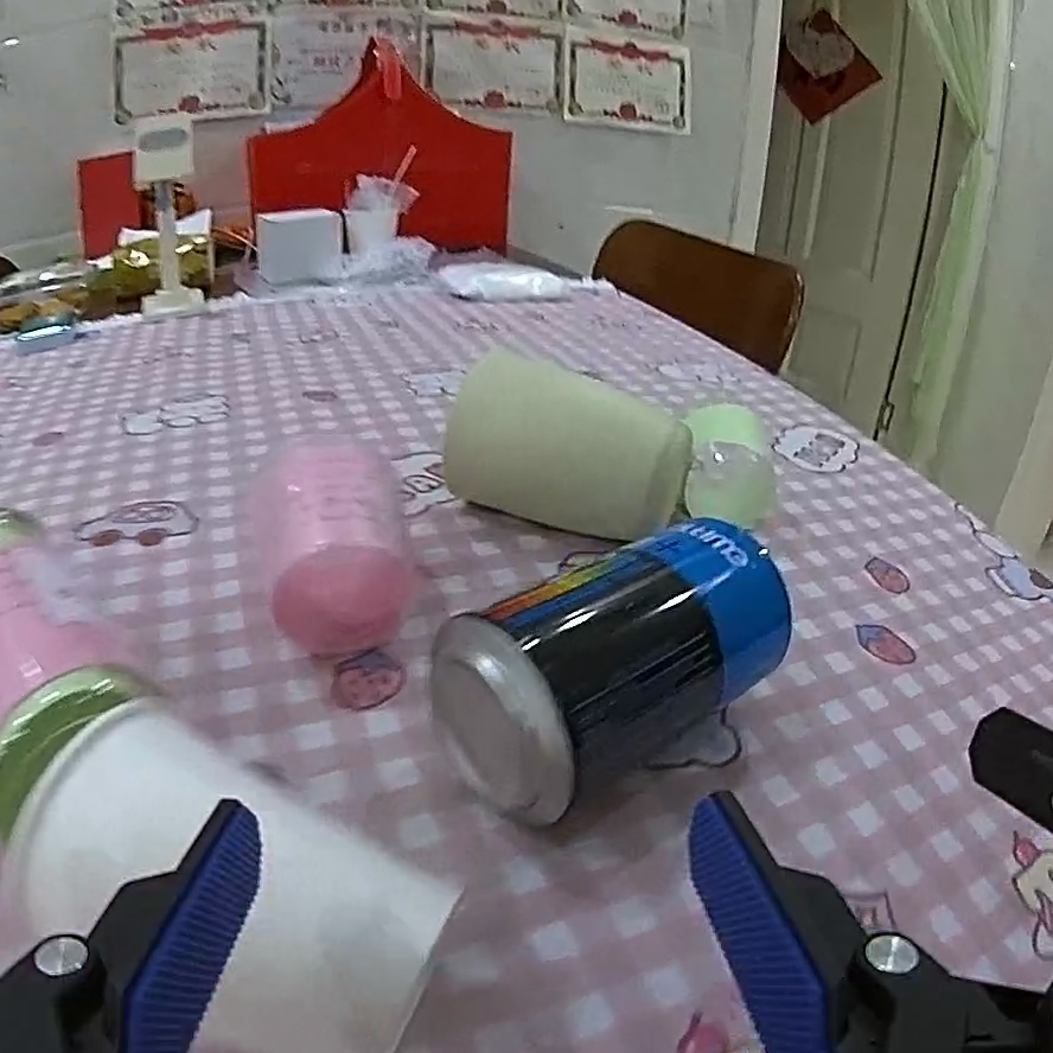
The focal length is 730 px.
If the camera panned left, would the pink cup @ x=330, y=523's distance from the centre of the view grow?
1. no
2. yes
1
Should a person facing the camera turn left to look at the white paper cup @ x=330, y=967?
1. yes
2. no
2
Which side of the photo, bottom or top, should a crop start from so that the pink cup @ x=330, y=523 disappears before the white paper cup @ x=330, y=967?
1. top
2. bottom
1
